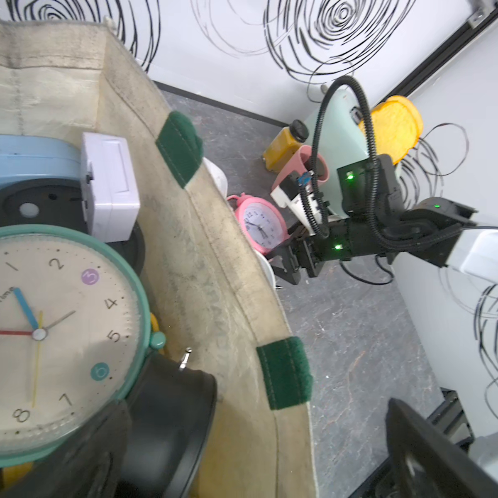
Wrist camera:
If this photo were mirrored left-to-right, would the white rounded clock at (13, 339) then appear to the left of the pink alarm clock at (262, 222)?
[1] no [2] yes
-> 1
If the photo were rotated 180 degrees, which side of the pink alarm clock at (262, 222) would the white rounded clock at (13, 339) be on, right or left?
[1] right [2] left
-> 1
